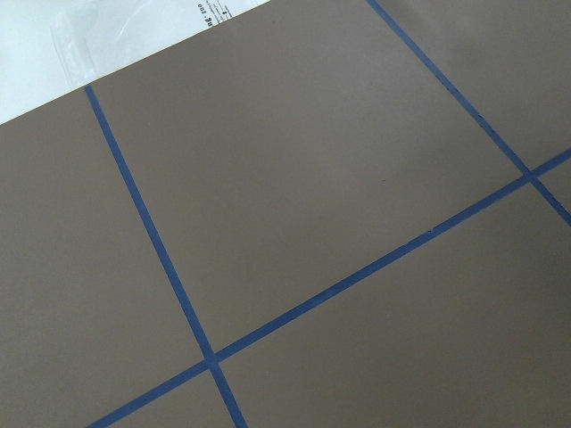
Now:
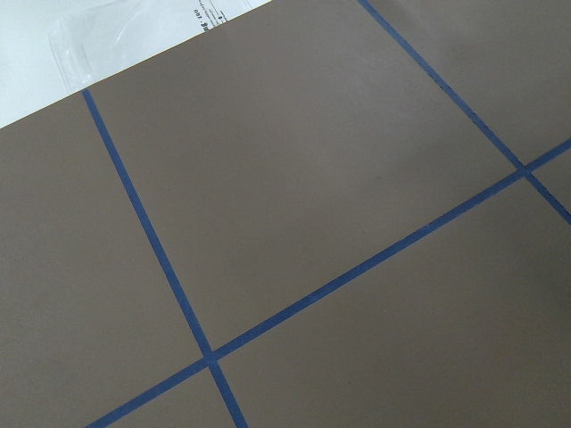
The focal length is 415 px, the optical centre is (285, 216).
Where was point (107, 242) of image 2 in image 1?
[109, 240]
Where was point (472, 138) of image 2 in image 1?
[478, 142]
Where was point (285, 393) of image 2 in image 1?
[286, 397]
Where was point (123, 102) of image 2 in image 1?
[126, 99]
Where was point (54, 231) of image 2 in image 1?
[56, 229]
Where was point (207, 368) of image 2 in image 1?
[208, 370]
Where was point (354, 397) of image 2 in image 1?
[355, 401]
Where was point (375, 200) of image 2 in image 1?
[379, 203]
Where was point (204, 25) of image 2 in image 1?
[208, 20]
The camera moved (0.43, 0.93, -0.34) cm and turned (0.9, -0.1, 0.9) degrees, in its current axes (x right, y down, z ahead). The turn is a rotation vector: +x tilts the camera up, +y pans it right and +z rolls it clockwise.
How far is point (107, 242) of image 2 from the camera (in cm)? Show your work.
In image 1: (109, 240)
Lens distortion: small
Corrected for the turn = (109, 240) rotated by (-0.9, 0.1, -0.9) degrees = (110, 249)
Shift in y = 249 - 242 = 7 px, too small to triangulate
Depth ≈ 47.3 cm
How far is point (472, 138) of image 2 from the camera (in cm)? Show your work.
In image 1: (478, 142)
Lens distortion: small
Corrected for the turn = (478, 142) rotated by (-0.9, 0.1, -0.9) degrees = (477, 146)
Shift in y = 146 - 138 = 8 px, too small to triangulate
Depth ≈ 49.3 cm
